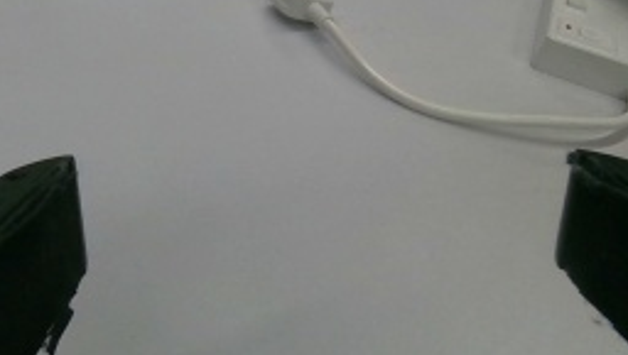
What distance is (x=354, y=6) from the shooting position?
38.9 centimetres

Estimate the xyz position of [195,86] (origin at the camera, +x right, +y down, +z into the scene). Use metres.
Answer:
(-0.065, -0.049, 0.284)

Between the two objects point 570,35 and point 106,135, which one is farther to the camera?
point 570,35

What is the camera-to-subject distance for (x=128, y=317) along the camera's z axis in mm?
183

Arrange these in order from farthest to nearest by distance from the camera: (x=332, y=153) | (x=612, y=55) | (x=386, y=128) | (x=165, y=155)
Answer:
(x=612, y=55), (x=386, y=128), (x=332, y=153), (x=165, y=155)

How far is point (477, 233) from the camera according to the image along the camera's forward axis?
0.805 feet

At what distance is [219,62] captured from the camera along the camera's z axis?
0.305 m

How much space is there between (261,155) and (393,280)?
85 millimetres

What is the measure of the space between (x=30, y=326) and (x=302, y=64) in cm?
26.4

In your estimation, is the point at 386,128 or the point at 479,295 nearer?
the point at 479,295

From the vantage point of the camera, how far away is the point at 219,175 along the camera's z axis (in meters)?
0.239

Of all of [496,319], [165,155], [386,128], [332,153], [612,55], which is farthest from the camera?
[612,55]

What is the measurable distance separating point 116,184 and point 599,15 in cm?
35.4

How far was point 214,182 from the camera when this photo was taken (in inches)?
9.27

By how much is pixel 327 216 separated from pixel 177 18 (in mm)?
179

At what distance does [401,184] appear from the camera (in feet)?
0.848

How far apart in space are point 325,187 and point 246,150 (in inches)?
1.65

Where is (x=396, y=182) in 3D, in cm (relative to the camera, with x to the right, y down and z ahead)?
(3.8, 0.2, 25.9)

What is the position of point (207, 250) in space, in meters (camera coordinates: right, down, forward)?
(-0.043, 0.029, 0.209)

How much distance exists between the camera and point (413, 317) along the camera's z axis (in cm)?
20.7

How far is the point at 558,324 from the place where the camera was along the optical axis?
8.58 inches

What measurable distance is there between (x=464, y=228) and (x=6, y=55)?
0.826ft

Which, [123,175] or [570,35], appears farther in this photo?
[570,35]
